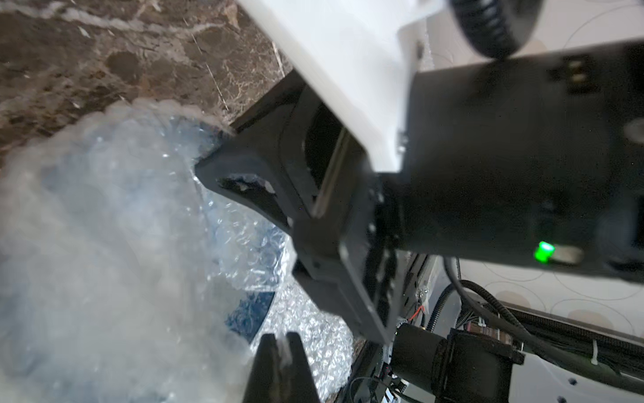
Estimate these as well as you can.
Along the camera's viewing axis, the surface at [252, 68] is 0.21 m out.
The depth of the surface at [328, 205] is 0.07 m.
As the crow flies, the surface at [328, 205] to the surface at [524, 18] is 0.06 m.
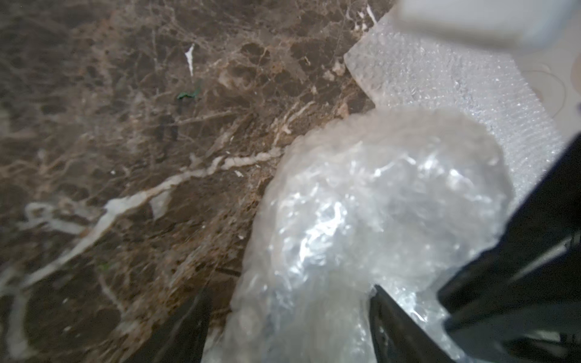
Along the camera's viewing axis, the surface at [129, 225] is 0.09 m out.
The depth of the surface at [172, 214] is 0.10 m.
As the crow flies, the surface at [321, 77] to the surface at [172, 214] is 0.13 m.
